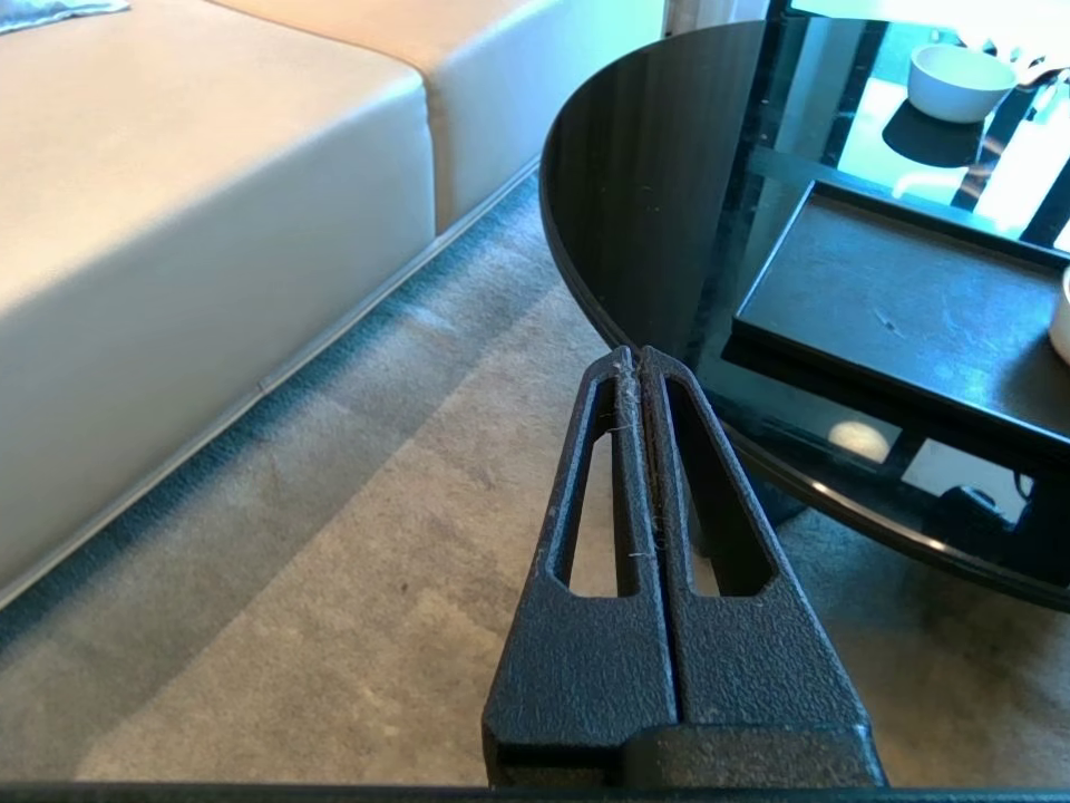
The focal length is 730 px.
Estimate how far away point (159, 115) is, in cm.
78.5
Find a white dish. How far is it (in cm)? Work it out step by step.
Pixel: (961, 79)
Edge pixels: (910, 76), (1006, 92)
Size in pixels = √((1006 − 910)² + (92 − 76)²) = 97 px
True size ≈ 10.6 cm
Distance from the camera = focal length × true size ÷ size in pixels = 730 × 10.6 ÷ 97 = 79.8 cm
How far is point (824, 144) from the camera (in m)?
0.794
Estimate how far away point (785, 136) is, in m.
0.800
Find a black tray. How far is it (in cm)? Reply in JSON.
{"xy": [897, 308], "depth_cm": 59.4}
